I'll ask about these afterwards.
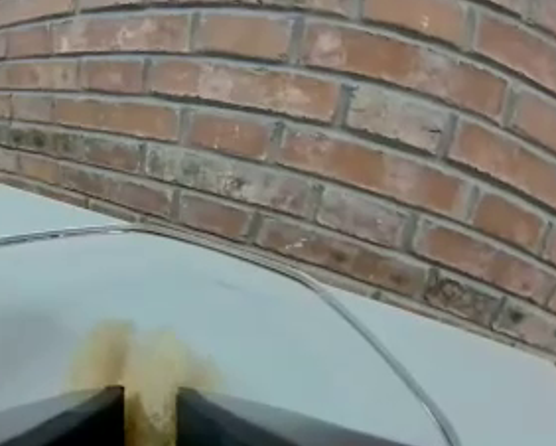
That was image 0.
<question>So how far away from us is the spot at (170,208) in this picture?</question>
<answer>43.1 cm</answer>
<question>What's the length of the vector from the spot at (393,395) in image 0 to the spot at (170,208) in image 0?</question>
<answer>36.2 cm</answer>
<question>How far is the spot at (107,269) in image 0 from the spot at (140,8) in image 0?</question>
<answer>33.8 cm</answer>
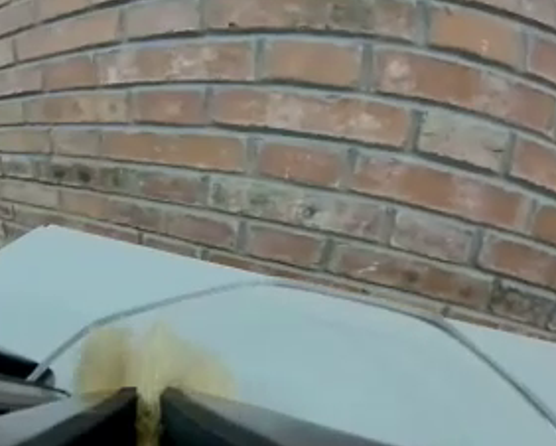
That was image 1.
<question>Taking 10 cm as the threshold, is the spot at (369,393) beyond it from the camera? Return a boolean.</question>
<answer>true</answer>
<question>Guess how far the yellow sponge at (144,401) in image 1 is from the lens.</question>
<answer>9.4 cm</answer>
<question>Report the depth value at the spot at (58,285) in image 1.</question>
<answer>24.7 cm</answer>
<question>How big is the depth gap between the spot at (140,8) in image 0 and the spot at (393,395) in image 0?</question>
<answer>9.5 cm</answer>
